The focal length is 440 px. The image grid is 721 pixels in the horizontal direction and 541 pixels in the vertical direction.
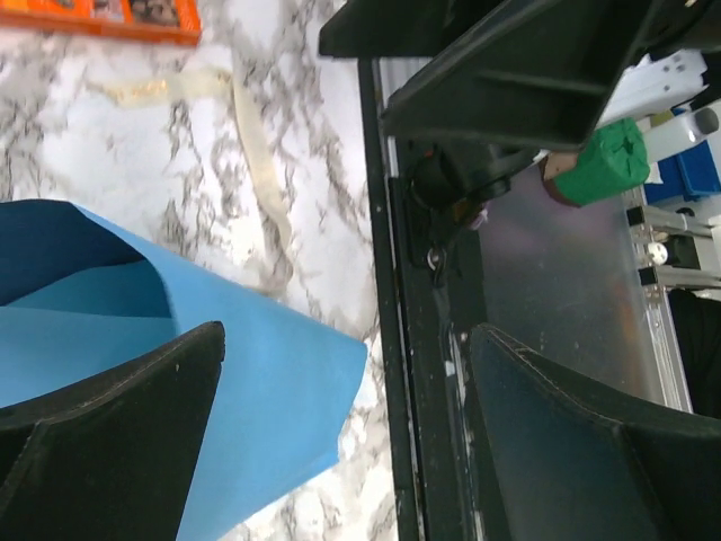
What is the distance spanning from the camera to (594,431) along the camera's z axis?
0.07 metres

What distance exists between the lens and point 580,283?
2.206 feet

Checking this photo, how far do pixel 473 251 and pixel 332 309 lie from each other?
0.721ft

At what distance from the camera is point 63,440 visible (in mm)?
71

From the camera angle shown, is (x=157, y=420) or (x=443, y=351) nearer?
(x=157, y=420)

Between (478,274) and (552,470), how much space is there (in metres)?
0.49

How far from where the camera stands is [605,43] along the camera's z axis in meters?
0.15

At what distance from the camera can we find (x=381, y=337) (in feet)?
1.56

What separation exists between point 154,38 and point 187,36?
0.03 metres

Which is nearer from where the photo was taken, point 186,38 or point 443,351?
point 186,38

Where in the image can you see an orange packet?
[103, 14]

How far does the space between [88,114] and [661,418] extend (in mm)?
439

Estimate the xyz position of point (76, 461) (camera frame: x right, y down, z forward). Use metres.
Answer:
(-0.049, 0.031, 0.074)

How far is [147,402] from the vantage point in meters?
0.10

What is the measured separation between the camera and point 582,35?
15.2cm

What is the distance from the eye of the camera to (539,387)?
3.58 inches

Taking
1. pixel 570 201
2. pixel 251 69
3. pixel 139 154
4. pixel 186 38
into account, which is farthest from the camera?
pixel 570 201

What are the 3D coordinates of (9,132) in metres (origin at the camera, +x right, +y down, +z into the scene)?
(-0.273, -0.111, 0.337)
